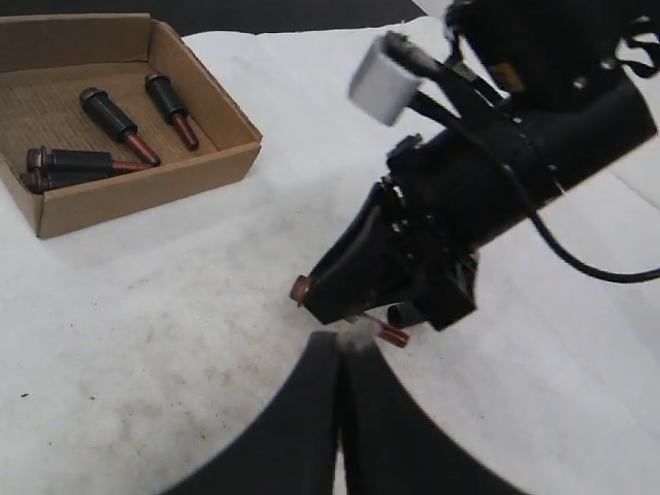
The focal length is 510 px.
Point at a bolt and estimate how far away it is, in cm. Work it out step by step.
Location: (159, 88)
Opposite edges: (151, 74), (198, 147)
Apparent span = sqrt((198 - 151)^2 + (147 - 74)^2) = 87 px
Real span ≈ 7.1 cm
Distance from the camera = focal length * real span / apparent span = 510 * 7.1 / 87 = 41.6 cm
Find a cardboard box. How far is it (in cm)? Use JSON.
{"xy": [56, 56], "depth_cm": 38.3}
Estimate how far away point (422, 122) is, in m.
0.58
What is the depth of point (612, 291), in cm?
51.8
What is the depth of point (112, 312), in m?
0.29
